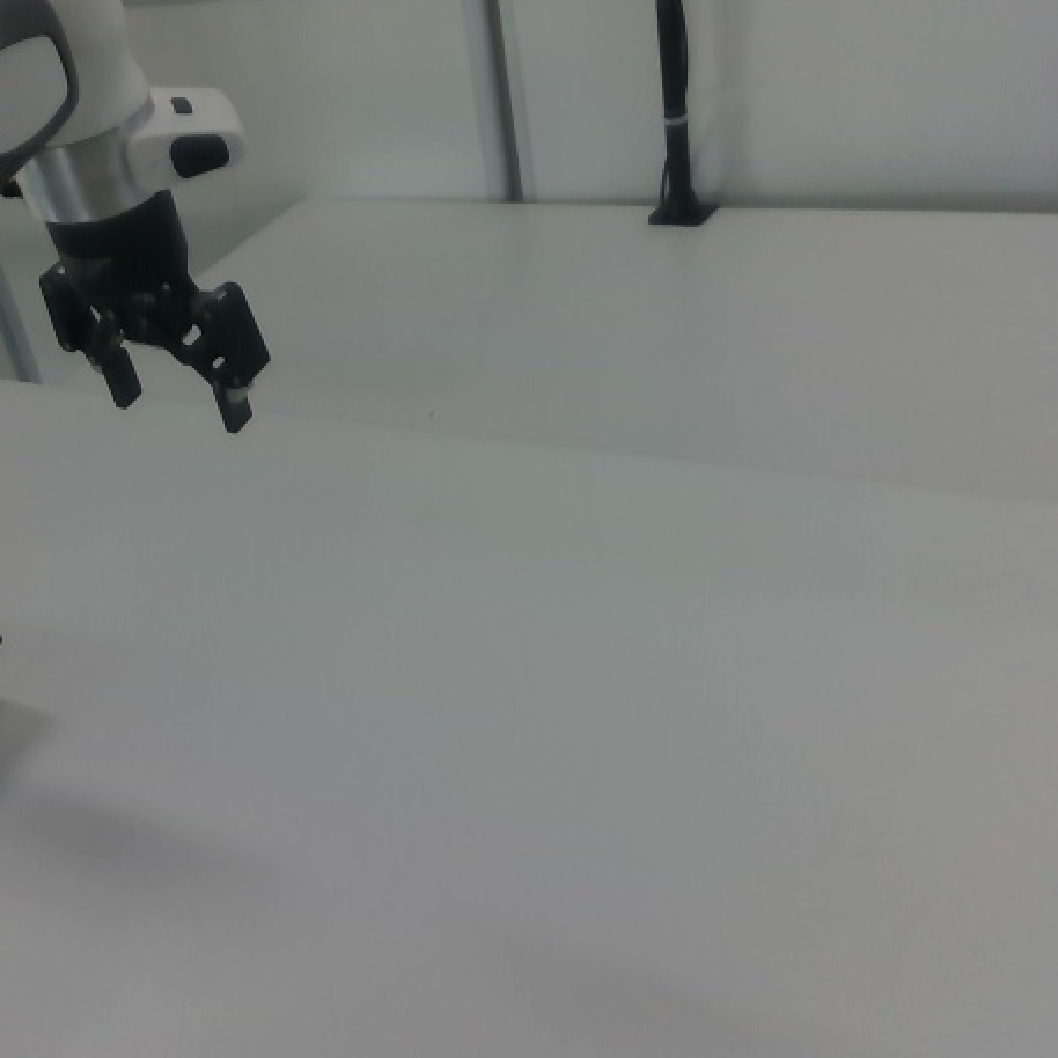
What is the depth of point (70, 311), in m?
0.899
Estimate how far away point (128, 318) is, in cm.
86.7
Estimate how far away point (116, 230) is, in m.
0.794
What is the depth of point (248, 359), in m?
0.856
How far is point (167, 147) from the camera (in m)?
0.776
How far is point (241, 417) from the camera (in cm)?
88.6
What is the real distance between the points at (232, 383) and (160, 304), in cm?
6.5
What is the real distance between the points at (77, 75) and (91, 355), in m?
0.225
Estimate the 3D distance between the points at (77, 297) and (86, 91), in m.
0.178
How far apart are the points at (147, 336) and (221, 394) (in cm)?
5.8
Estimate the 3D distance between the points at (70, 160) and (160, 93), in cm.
8.0
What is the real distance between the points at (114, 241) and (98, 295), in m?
0.039
